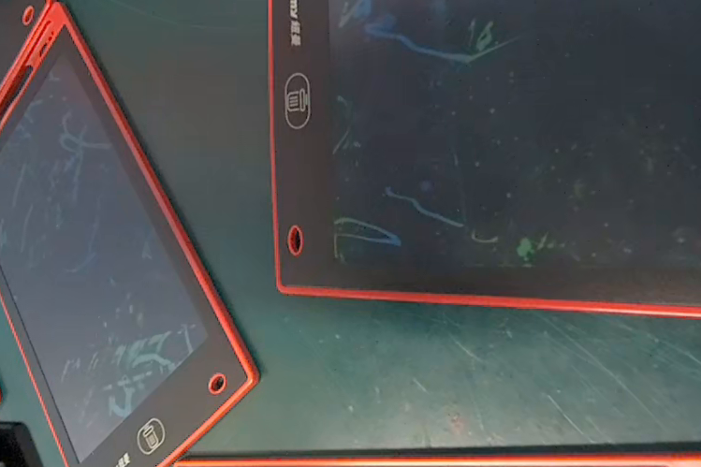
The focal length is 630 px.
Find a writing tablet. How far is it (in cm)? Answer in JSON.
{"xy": [119, 321], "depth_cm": 31.9}
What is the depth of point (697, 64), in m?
0.178
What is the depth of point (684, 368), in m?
0.182
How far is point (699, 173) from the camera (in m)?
0.179
